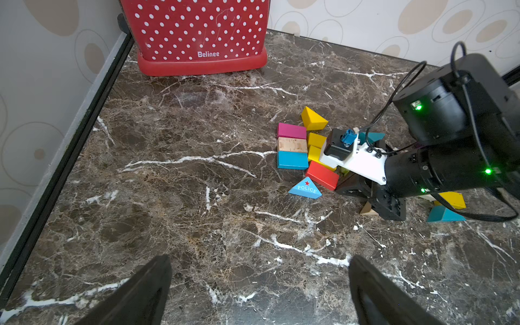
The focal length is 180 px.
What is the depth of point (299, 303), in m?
0.28
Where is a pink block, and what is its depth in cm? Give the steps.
Position in the image: (288, 130)
Edge pixels: (278, 129), (306, 132)
Apparent span = √((306 − 278)² + (132 − 129)²) = 28 px
Real span ≈ 6.0 cm
Distance = focal length × real span ÷ apparent span = 180 × 6.0 ÷ 28 = 38.6 cm
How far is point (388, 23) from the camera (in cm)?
52.2
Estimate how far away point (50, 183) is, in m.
0.33
